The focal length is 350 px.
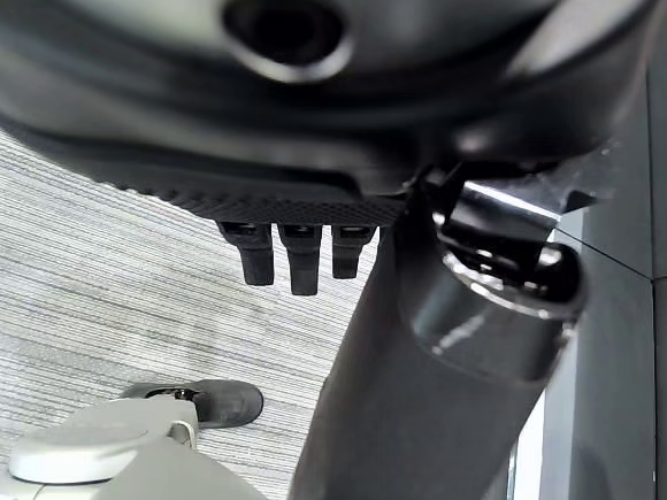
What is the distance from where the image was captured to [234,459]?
55.0 cm

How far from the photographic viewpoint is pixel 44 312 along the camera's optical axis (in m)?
0.506

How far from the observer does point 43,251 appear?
518 millimetres

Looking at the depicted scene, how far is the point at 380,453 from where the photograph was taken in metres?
0.067

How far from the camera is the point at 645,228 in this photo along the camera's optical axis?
72.5 centimetres

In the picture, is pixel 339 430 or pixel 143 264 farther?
pixel 143 264

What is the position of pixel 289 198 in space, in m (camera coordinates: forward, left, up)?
(0.075, 0.009, 0.011)

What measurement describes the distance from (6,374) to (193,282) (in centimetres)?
25.7

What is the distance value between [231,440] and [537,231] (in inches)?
24.22

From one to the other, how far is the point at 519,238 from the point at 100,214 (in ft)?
2.036

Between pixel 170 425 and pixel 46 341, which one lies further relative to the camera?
pixel 46 341

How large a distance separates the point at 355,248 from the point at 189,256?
49.5cm

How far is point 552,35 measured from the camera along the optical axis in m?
0.042

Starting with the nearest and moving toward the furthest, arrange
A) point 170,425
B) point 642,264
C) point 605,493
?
point 170,425 → point 605,493 → point 642,264

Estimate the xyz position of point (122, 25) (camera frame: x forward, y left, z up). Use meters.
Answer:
(0.046, 0.026, 0.028)

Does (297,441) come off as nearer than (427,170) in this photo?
No

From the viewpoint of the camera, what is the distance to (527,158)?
0.186 ft

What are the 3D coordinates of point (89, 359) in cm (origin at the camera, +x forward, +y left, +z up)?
(51.2, 34.5, -15.6)

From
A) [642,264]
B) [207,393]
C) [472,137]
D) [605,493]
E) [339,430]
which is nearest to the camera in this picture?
[472,137]

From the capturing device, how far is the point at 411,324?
0.194 feet

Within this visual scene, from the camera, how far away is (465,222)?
6.0 centimetres

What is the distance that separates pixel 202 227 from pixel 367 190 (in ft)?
1.871

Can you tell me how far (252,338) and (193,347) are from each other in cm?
8.9
